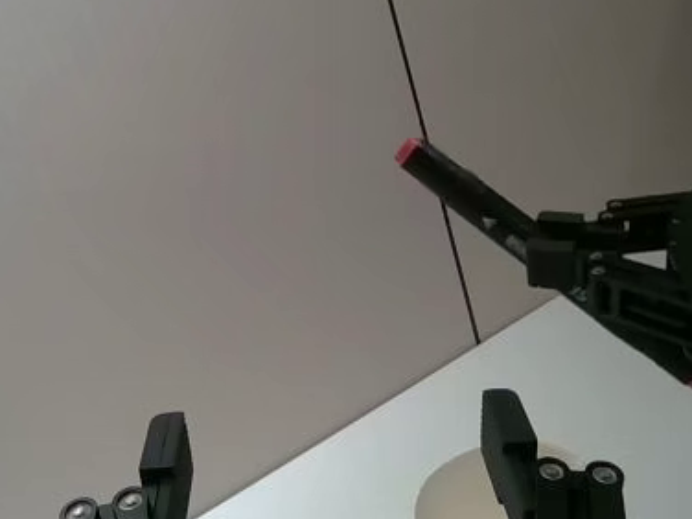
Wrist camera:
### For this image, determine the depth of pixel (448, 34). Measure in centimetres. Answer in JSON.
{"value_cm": 60.9}

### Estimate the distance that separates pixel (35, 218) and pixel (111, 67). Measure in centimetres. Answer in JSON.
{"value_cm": 11.4}

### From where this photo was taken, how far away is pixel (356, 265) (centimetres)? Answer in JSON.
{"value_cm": 61.0}

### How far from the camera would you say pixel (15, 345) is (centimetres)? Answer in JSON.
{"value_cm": 48.6}

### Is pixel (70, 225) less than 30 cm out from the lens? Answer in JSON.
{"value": false}

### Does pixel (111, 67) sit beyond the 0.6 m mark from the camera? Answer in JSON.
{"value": false}

